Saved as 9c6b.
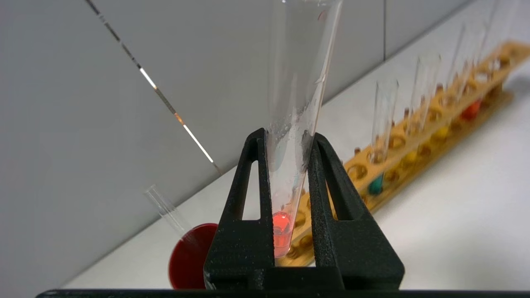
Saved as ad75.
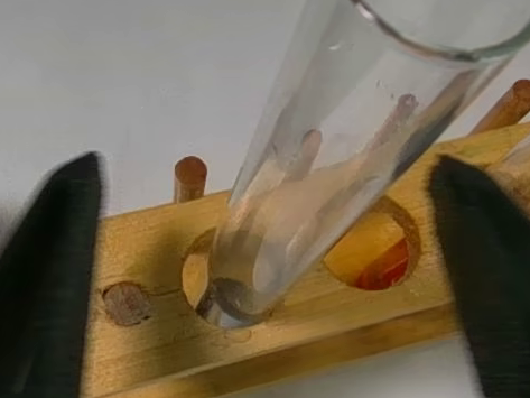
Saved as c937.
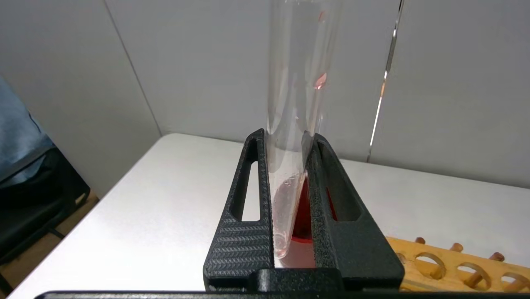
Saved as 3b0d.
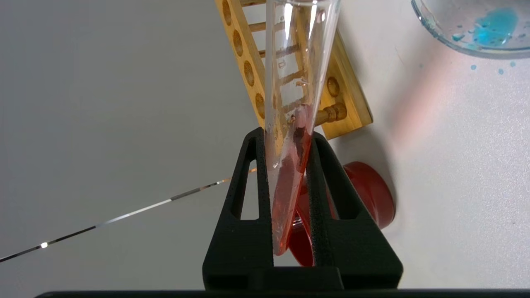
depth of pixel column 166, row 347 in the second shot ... 5.6 inches
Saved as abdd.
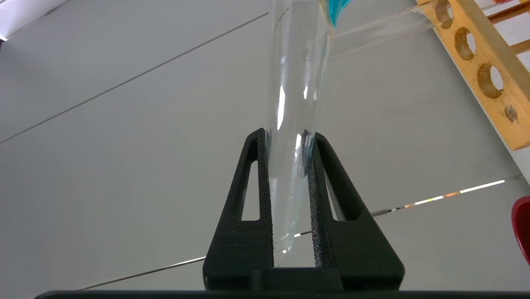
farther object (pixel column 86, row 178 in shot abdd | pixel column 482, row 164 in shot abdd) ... pixel column 86, row 178 in shot abdd
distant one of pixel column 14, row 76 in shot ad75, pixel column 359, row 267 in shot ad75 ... pixel column 14, row 76 in shot ad75
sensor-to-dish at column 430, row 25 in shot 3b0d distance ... 4.8 inches
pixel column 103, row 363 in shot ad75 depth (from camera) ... 5.5 inches
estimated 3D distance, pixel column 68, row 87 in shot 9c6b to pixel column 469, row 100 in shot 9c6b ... 18.9 inches
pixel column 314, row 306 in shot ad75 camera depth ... 5.9 inches
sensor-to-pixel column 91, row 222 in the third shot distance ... 15.9 inches
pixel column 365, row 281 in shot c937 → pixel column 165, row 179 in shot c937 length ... 17.2 inches
